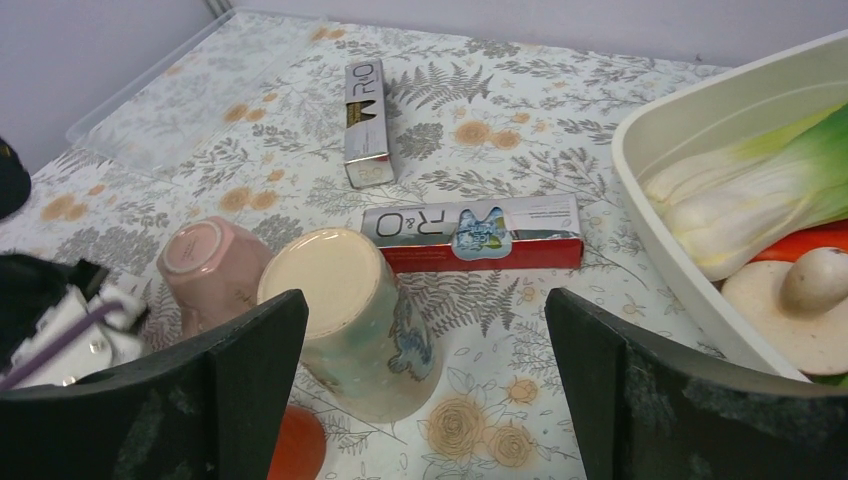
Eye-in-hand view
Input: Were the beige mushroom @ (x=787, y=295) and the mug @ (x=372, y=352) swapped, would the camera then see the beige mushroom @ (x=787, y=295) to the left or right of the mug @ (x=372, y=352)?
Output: left
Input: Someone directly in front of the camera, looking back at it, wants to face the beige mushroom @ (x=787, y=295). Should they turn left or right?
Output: left
